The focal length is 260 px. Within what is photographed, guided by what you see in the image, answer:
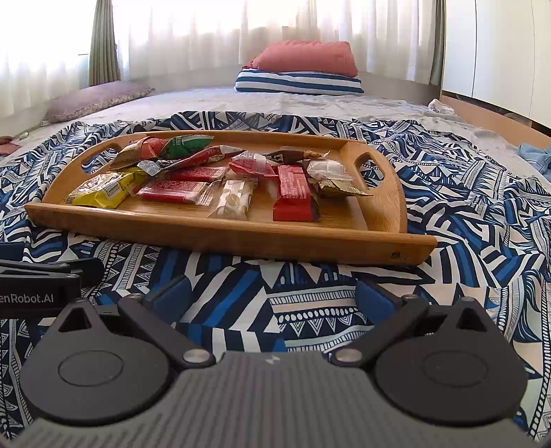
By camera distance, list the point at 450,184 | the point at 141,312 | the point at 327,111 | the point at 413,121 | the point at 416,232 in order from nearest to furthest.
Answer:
the point at 141,312 < the point at 416,232 < the point at 450,184 < the point at 413,121 < the point at 327,111

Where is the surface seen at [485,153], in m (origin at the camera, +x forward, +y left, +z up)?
(0.476, -0.525, 0.173)

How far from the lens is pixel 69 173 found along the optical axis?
22.8 cm

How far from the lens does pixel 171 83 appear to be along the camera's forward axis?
147.4 cm

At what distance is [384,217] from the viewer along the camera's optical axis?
0.633ft

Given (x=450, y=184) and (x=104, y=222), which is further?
(x=450, y=184)

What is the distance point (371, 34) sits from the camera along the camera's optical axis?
1.229 m

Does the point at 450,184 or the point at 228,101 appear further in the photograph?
the point at 228,101

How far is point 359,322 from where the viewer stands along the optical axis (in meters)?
0.130

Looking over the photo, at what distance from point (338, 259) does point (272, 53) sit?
1.322 m

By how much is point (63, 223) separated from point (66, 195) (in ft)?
0.188

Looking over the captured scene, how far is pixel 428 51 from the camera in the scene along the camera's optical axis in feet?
4.018

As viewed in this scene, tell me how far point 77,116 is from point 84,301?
1.369 metres

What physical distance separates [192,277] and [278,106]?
26.30 inches

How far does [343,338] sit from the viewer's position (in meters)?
0.121

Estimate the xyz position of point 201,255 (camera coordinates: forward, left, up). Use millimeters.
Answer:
(176, 51, -22)

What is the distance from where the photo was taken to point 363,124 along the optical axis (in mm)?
566
